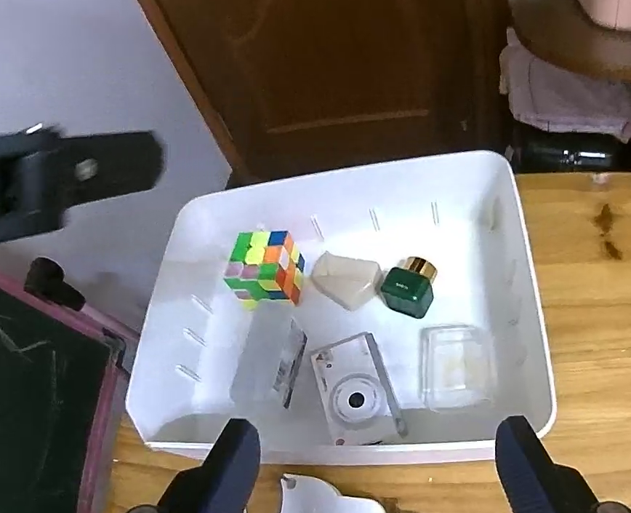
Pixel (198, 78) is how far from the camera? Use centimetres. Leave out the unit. 129.5
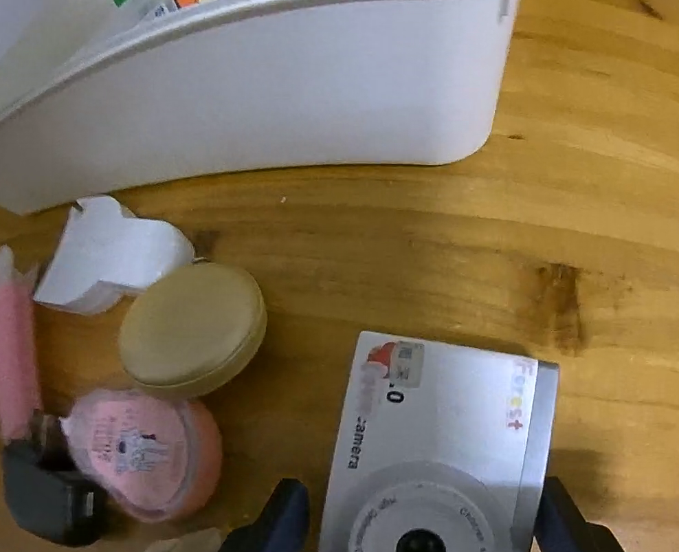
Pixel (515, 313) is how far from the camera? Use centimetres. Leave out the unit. 12.6
